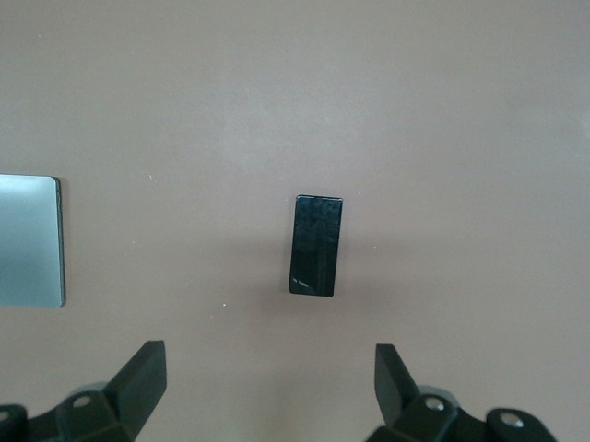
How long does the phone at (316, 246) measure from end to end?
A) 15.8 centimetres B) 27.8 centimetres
A)
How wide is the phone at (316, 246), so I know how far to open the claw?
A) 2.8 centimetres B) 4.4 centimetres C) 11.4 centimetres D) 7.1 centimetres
D)
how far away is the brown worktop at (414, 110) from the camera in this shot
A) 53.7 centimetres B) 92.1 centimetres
A)
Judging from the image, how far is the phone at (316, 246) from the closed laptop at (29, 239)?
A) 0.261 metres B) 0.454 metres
B)
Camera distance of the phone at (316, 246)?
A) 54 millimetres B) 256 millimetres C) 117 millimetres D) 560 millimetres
D)
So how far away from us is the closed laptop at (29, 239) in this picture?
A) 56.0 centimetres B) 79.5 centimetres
A)
